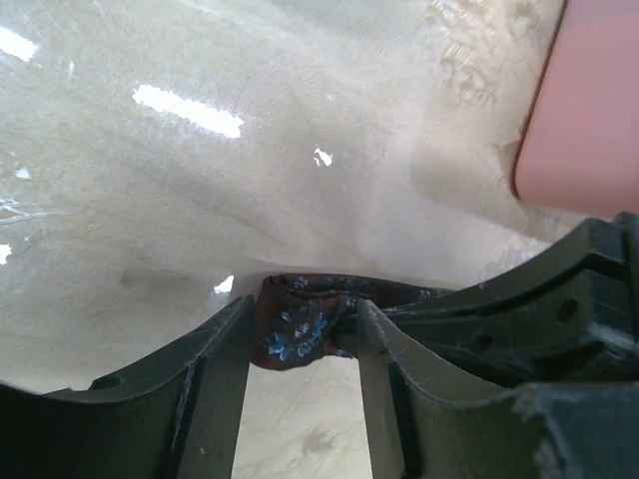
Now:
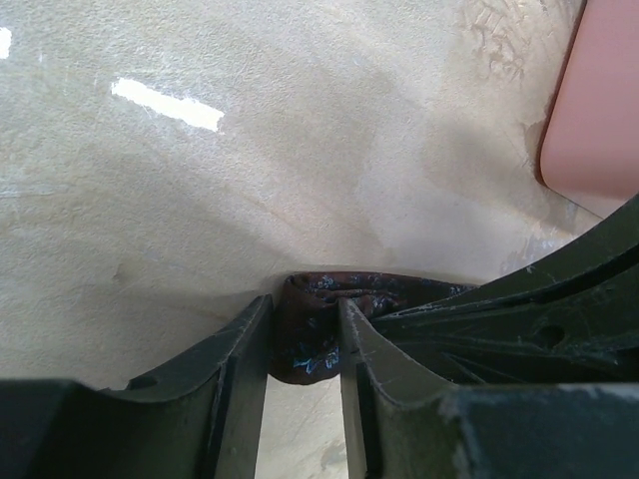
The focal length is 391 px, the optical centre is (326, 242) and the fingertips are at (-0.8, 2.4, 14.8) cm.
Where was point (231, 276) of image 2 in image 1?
[218, 281]
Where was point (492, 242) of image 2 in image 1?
[469, 252]
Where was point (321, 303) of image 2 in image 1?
[295, 301]
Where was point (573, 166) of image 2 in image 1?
[544, 183]
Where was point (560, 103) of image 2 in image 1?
[534, 124]
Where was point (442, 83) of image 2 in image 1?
[413, 111]
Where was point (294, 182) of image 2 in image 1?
[274, 201]
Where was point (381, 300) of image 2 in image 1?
[353, 300]
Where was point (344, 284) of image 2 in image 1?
[319, 285]
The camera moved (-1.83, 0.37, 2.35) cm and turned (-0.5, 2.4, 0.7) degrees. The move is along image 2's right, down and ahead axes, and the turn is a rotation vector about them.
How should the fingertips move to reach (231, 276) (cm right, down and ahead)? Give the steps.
Same point in image 1: (218, 281)
Lens distortion: small
Without the rotation = (218, 281) rotated by (0.5, -2.4, -0.7) degrees = (201, 279)
Parallax in x = 201 - 231 = -30 px
Pixels from centre = 201 - 326 = -125 px
Depth = (focal length * move right - pixels from centre * move ahead) / parallax = (391 * (-1.83) - (-125) * 2.35) / (-30) = (-715.53 - (-293.75)) / (-30) = -421.78 / (-30) = 14.1 cm
Right of the camera = (x - centre x) * depth / focal length = (231 - 326) * 14.1 / 391 = -3.4 cm
Down from the camera = (y - centre y) * depth / focal length = (276 - 242) * 14.1 / 391 = 1.2 cm
Offset = (right, down, depth) - fingertips = (-3.4, 1.2, 14.1) - (-0.8, 2.4, 14.8) = (-2.6, -1.2, -0.7) cm
Would the fingertips close on that exact spot? maybe
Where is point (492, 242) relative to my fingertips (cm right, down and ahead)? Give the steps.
Same point in image 1: (469, 252)
Lens distortion: small
Without the rotation = (469, 252) rotated by (0.5, -2.4, -0.7) degrees = (451, 247)
Parallax in x = 451 - 492 = -41 px
Pixels from centre = 451 - 326 = 125 px
Depth = (focal length * move right - pixels from centre * move ahead) / parallax = (391 * (-1.83) - 125 * 2.35) / (-41) = (-715.53 - 293.75) / (-41) = -1009.28 / (-41) = 24.6 cm
Right of the camera ≈ 10.6 cm
Down from the camera ≈ 0.0 cm
Offset = (right, down, depth) - fingertips = (10.6, 0.0, 24.6) - (-0.8, 2.4, 14.8) = (11.4, -2.4, 9.8) cm
Would the fingertips close on that exact spot? no
